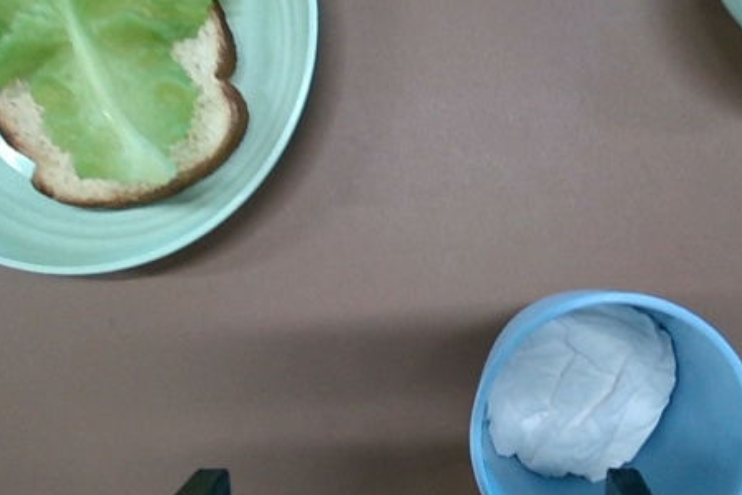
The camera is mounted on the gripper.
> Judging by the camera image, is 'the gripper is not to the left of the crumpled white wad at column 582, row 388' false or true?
false
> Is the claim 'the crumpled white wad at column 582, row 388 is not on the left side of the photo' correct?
yes
